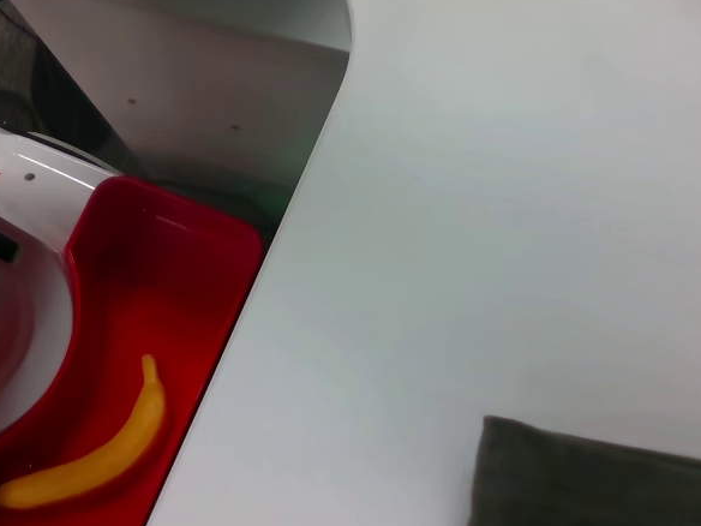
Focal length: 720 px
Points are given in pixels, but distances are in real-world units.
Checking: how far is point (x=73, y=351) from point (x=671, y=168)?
Measured point to point, point (x=73, y=351) and point (x=671, y=168) are 554 millimetres apart.
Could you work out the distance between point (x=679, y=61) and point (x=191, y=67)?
The Euclidean distance from point (x=679, y=61) to point (x=191, y=67) measures 412 millimetres.
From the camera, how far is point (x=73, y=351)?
Point (x=73, y=351) appears at a camera distance of 650 millimetres.
